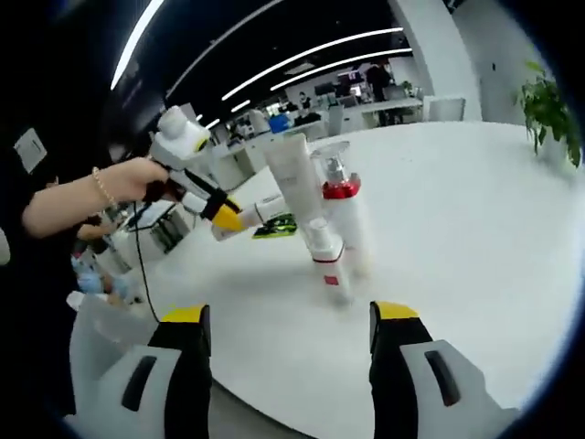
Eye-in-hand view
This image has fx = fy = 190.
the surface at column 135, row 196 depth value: 8.7 inches
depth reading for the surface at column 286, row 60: 135.7 inches
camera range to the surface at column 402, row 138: 25.1 inches
